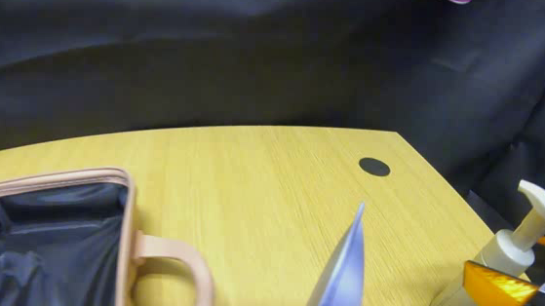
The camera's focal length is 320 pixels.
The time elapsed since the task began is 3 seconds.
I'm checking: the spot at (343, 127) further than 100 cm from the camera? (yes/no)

No

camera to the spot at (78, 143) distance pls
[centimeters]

About 46.7 cm

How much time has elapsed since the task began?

3 seconds

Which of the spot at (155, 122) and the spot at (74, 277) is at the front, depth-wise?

The spot at (74, 277)

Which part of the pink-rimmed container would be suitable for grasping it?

The handle on its side

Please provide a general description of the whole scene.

A light wooden table stands in front of a dark, creased backdrop. A pink-rimmed container with a dark lining is at the left, and a white object with a nozzle-like top is at the right beside something orange. A pale blue pointed shape rises from the bottom edge, and a dark round spot is visible on the table.

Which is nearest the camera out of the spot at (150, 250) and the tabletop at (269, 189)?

The spot at (150, 250)

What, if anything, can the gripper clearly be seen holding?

Nothing clearly visible

